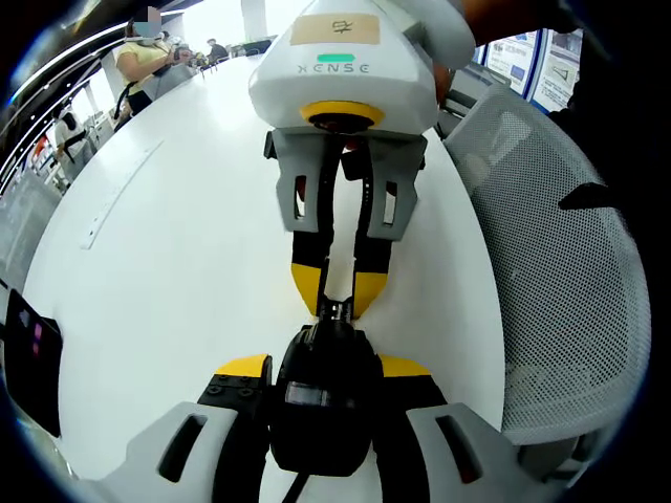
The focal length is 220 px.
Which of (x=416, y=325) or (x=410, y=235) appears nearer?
(x=416, y=325)

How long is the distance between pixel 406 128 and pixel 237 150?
311 millimetres

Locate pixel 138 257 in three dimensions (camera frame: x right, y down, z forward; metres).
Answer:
(-0.242, 0.002, 0.203)

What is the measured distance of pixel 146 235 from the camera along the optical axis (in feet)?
0.725

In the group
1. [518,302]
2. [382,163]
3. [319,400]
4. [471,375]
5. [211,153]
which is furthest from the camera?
[211,153]

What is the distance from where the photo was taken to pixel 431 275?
19.8 centimetres

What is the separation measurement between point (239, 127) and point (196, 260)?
286mm

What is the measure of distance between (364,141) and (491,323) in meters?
0.203

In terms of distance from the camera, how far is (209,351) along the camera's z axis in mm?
162

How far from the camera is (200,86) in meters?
0.616

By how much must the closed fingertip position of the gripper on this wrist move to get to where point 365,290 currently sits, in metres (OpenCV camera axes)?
(0.020, -0.035, 0.033)

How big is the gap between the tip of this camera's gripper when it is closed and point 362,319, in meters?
0.068

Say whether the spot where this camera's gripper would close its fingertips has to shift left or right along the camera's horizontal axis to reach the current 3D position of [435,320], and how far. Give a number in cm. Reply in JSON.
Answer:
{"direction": "right", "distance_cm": 9.1}

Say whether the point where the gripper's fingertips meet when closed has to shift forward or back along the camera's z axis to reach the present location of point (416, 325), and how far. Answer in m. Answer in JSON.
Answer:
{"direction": "forward", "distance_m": 0.061}

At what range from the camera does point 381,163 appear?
0.368 ft

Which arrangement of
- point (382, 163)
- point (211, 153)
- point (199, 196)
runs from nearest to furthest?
point (382, 163), point (199, 196), point (211, 153)

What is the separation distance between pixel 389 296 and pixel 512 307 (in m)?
0.159

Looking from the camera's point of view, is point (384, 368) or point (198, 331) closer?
point (384, 368)

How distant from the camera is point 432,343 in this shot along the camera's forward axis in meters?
0.168

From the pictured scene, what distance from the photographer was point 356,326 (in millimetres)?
177

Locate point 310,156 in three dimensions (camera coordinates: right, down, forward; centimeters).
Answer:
(-1.1, -5.7, 11.9)

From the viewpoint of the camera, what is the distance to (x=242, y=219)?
23.0 cm

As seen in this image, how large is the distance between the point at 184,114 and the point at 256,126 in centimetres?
34.0

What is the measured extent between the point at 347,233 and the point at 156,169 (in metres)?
0.378

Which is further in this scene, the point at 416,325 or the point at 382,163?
the point at 416,325

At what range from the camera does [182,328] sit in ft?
0.557

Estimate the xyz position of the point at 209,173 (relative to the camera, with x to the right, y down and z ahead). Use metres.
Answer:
(-0.177, -0.121, 0.275)
